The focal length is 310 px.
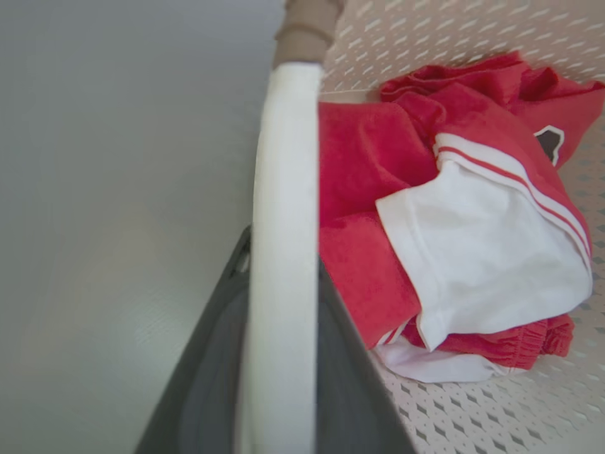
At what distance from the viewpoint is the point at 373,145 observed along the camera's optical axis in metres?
0.159

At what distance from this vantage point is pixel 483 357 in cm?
19.5

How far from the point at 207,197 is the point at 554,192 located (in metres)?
0.210

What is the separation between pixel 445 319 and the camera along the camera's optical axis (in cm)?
17.5

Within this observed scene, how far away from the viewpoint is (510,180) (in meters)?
0.164

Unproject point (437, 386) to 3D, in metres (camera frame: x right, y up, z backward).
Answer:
(0.077, -0.092, -0.188)

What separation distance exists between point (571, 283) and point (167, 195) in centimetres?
25.1

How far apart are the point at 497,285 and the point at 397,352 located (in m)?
0.065

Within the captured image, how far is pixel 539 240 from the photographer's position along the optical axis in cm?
17.0

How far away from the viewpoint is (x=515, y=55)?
0.201 m

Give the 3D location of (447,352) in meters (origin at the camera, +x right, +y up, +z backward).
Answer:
(0.085, -0.074, -0.194)

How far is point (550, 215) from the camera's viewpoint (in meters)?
0.177

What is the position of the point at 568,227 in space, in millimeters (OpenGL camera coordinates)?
(145, 0, -181)

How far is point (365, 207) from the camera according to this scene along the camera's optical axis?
0.163 metres

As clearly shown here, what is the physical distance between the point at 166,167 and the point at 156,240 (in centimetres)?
5.3

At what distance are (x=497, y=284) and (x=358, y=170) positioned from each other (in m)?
0.097

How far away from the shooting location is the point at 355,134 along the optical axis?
0.158m

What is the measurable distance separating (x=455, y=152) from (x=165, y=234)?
18.4cm
